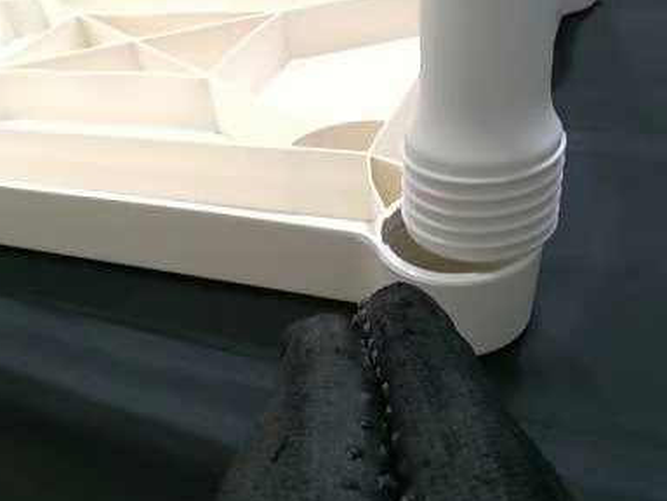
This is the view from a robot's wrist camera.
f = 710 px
> At what distance from the camera does point (21, 317) appear? I need it in mm.
244 millimetres.
> At what distance from the camera does point (242, 336) appear? I need it in mm.
217 millimetres.
> At what distance from the camera does point (454, 296) appear? I need it in mm.
183 millimetres.
> At what distance from the camera does point (205, 244) appear? I need it in mm.
229 millimetres.
> At what distance from the camera does point (103, 315) appear? I need it in mm.
236 millimetres.
> At what distance from the camera does point (0, 374) appear? I need it in mm.
225 millimetres.
